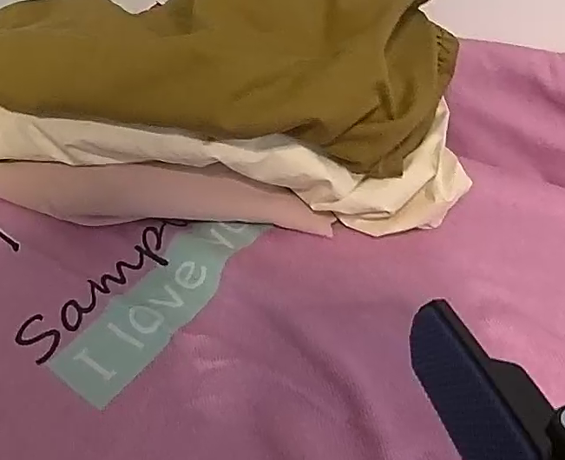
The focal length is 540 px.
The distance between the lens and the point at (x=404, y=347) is 10.5 in.
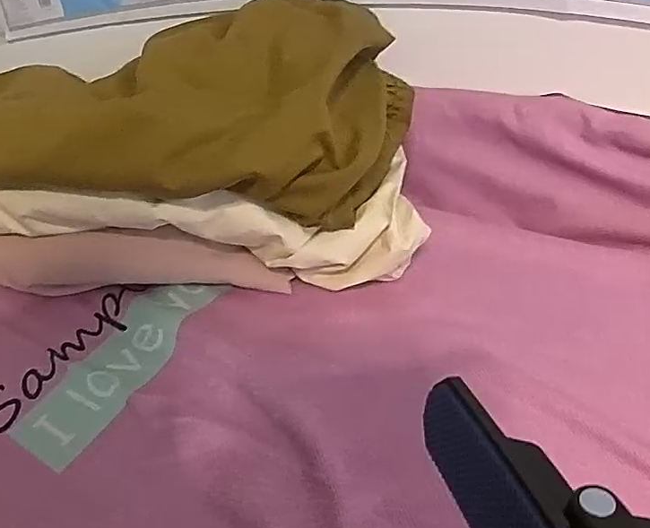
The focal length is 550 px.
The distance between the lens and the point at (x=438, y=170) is 17.9 in.
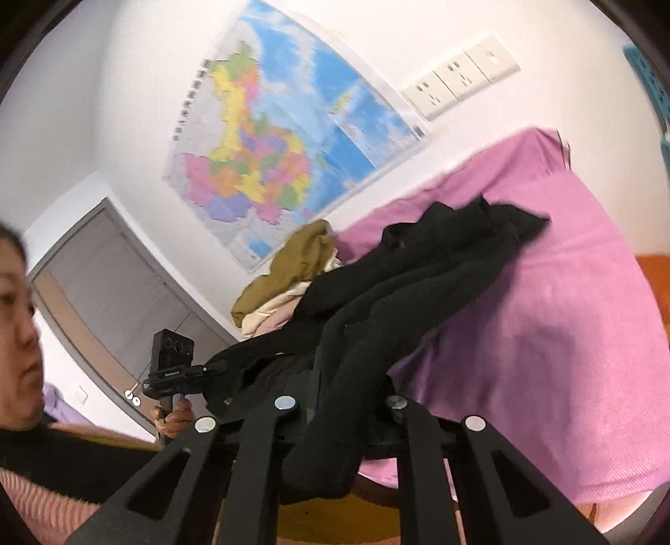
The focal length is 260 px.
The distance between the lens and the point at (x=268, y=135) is 24.1 in.
